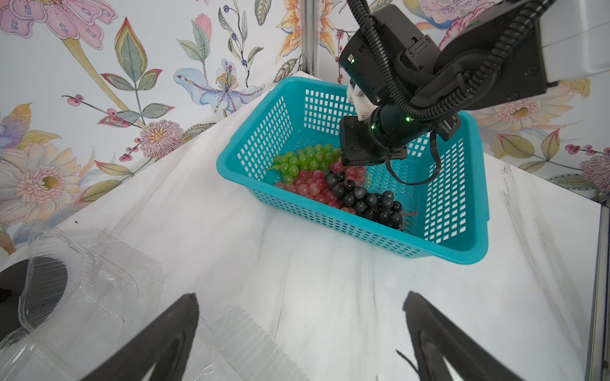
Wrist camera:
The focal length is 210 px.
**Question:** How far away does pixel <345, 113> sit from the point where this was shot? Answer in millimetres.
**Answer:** The depth is 426 mm.

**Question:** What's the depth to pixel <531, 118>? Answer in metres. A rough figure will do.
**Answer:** Maybe 0.41 m.

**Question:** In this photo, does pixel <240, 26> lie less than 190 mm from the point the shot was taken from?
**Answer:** no

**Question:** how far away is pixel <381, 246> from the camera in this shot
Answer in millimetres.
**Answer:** The camera is 322 mm from pixel <381, 246>.

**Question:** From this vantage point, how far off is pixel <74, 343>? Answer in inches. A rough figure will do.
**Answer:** About 11 in from the camera.

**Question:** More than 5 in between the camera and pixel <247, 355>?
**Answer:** yes

